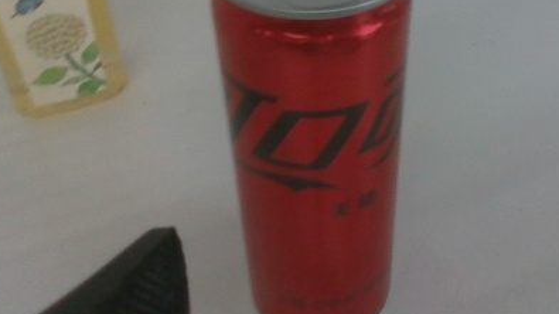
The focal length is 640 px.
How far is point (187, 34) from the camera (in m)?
0.440
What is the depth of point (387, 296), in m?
0.265
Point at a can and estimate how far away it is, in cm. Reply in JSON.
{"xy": [310, 133], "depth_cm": 18.0}
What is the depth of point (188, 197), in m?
0.312
